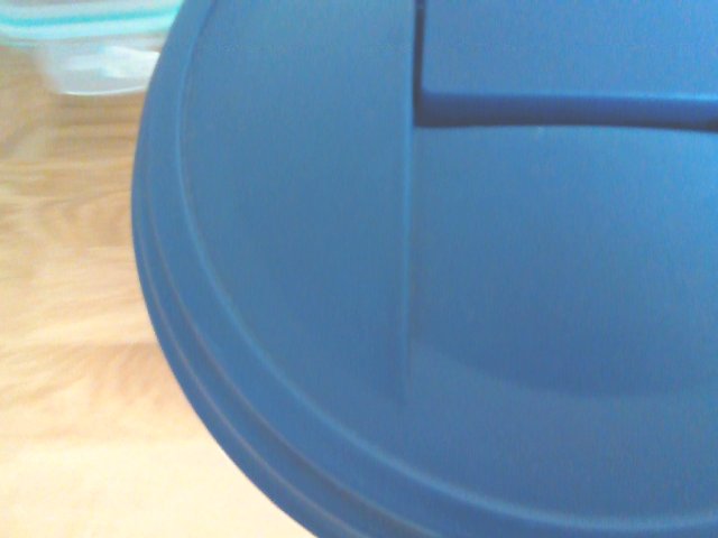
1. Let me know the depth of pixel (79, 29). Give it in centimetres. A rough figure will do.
About 31 centimetres
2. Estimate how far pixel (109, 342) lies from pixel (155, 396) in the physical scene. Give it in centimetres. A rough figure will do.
About 4 centimetres
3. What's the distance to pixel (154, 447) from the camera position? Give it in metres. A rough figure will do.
About 0.33 metres
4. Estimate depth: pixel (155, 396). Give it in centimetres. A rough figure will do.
About 33 centimetres
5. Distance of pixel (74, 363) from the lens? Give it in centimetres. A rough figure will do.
About 34 centimetres
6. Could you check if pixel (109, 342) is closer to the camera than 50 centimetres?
Yep
